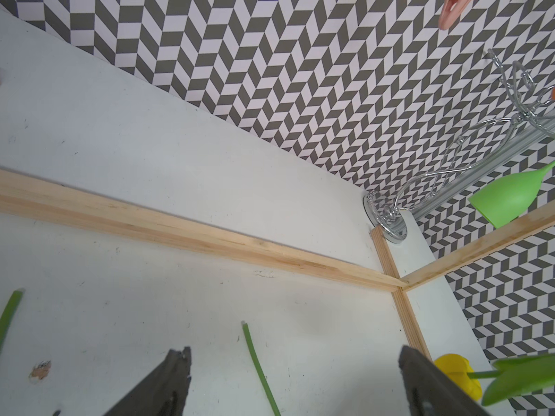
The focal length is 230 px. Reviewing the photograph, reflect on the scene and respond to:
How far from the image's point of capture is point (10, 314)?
16.6cm

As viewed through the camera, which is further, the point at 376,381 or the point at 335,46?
the point at 335,46

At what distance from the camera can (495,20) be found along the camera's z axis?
40.2cm

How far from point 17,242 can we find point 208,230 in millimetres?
149

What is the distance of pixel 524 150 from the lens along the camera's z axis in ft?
1.970

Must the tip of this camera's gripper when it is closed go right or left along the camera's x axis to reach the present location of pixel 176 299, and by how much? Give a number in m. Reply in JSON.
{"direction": "left", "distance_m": 0.104}

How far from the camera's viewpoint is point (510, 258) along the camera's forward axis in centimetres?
57.1

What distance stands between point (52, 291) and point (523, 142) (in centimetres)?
93.7

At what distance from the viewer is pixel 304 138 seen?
523mm

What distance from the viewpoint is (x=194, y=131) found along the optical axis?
0.394 meters

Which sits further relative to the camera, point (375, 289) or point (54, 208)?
point (375, 289)

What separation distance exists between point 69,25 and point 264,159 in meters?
0.313

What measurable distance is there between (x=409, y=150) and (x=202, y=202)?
0.528 meters

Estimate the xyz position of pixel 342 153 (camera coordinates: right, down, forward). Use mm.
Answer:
(161, -121, 570)

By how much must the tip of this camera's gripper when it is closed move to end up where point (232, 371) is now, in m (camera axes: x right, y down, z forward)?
(-0.046, 0.096, 0.130)

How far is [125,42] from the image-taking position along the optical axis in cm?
34.8

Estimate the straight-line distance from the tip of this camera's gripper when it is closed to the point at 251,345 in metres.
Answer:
0.178

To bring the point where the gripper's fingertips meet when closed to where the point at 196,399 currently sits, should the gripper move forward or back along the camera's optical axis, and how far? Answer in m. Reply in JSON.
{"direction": "forward", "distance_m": 0.102}

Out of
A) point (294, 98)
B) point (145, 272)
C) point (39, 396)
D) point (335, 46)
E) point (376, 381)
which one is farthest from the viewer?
point (294, 98)

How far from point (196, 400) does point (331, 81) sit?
1.580 ft

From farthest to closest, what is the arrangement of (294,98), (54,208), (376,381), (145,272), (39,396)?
(294,98), (376,381), (145,272), (54,208), (39,396)

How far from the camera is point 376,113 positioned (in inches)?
19.89

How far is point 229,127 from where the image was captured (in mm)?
458

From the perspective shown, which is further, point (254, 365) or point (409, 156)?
point (409, 156)

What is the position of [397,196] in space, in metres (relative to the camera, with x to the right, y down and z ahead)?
(0.320, -0.026, 0.616)

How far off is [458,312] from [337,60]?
60.7 centimetres

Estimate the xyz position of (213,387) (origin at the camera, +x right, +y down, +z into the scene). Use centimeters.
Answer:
(-5.9, 15.5, 20.5)
